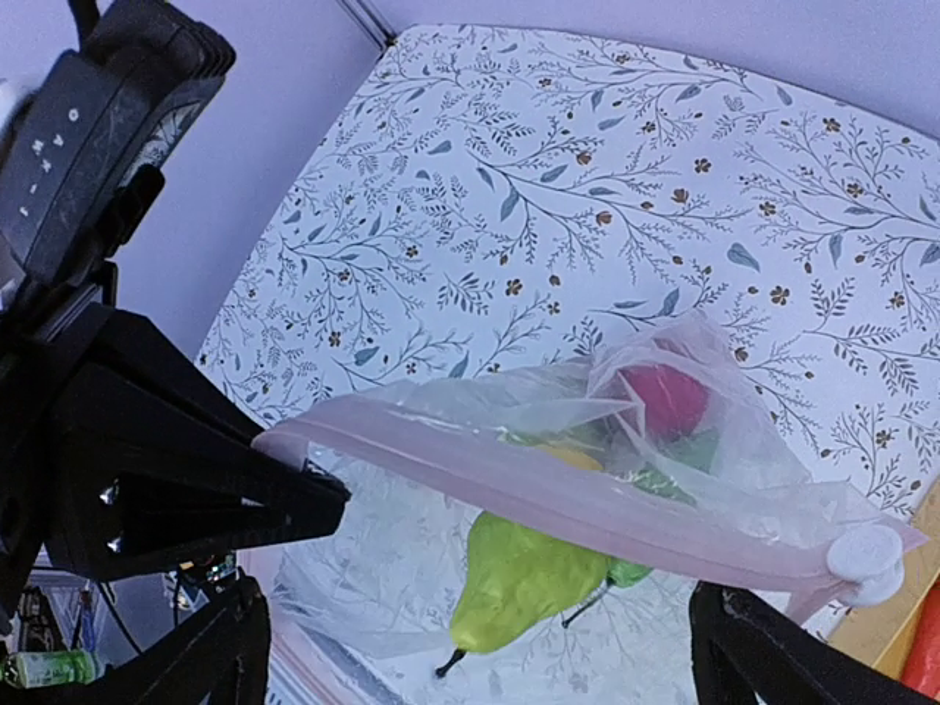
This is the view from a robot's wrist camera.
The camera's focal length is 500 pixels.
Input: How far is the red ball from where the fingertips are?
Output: Measured from the fingertips, the red ball is 29.7 centimetres away.
